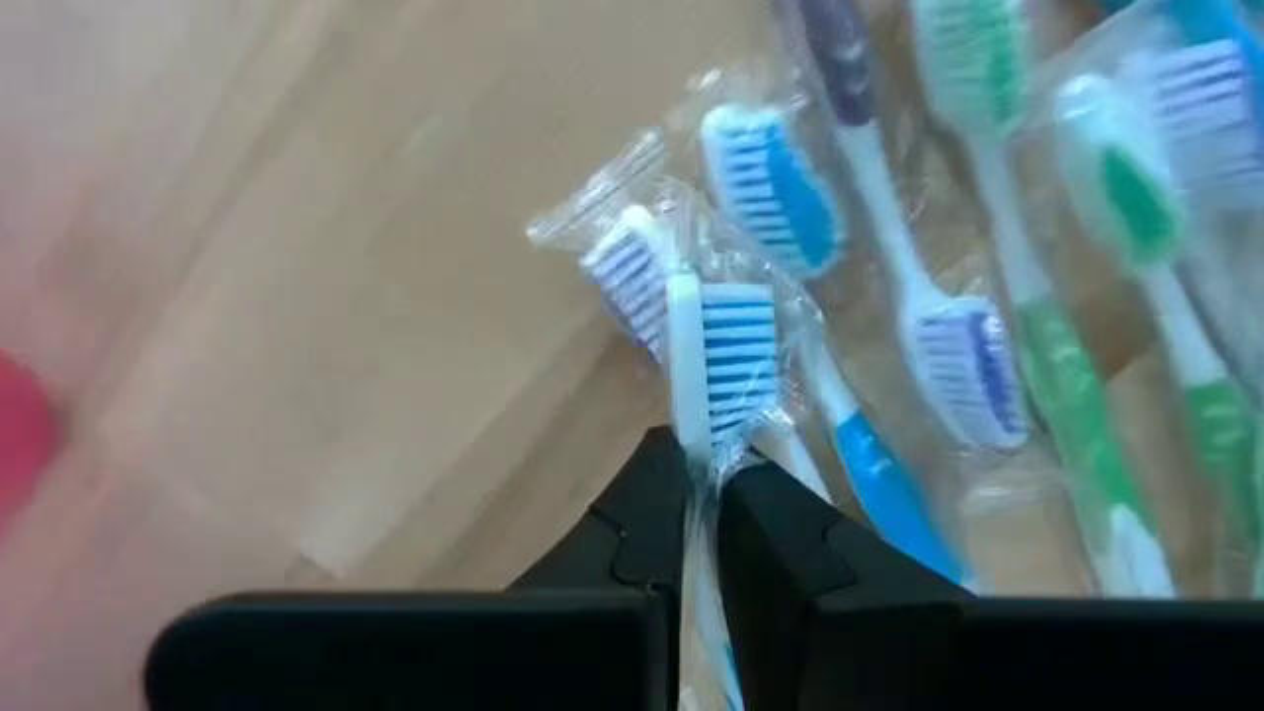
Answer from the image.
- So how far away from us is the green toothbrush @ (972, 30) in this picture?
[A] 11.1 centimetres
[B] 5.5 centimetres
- [A]
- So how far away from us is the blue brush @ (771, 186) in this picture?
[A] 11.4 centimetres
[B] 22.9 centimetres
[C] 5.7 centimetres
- [A]
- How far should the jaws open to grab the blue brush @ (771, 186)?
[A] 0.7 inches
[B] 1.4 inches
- [A]
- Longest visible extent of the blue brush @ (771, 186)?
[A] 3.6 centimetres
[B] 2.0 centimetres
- [A]
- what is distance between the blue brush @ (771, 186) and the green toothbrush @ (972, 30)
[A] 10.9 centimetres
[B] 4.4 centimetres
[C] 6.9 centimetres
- [B]
